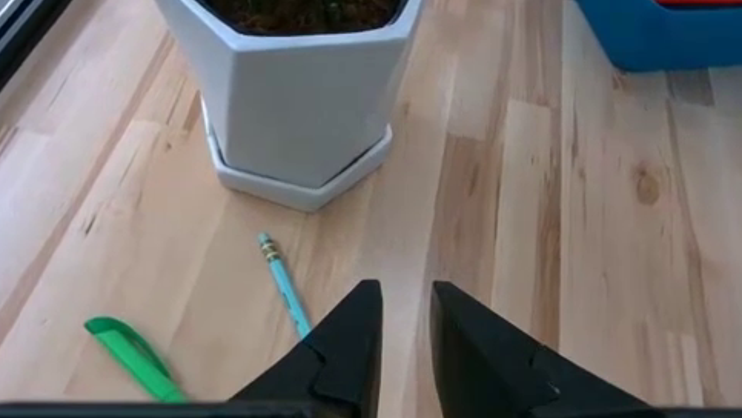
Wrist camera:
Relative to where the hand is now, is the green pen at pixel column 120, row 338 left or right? left
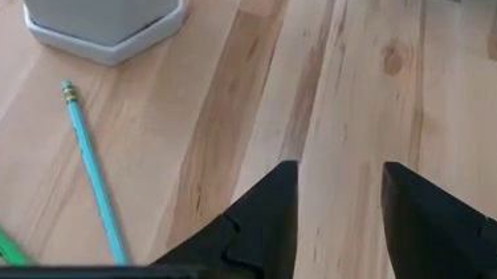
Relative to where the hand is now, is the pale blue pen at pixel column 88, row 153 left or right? left
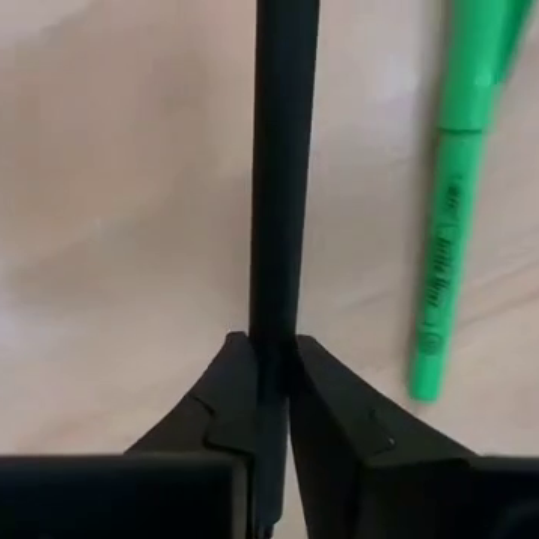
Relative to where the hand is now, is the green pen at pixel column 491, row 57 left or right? right
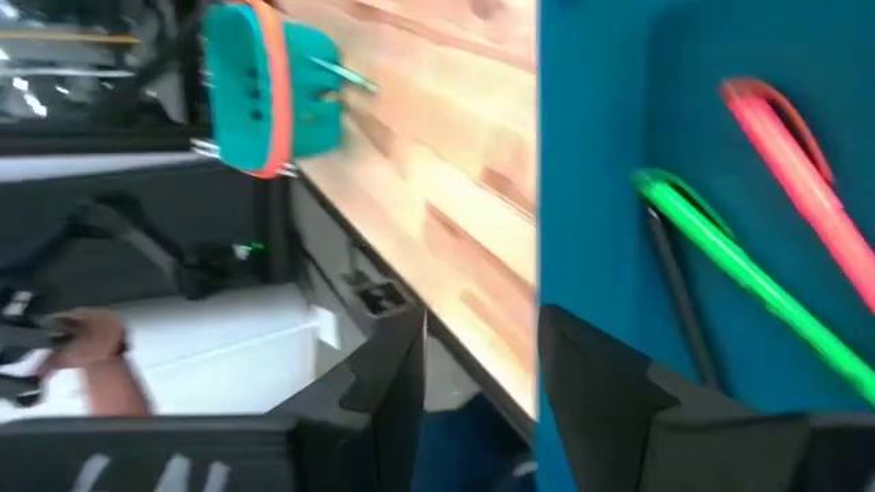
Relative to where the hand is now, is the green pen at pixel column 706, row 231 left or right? right
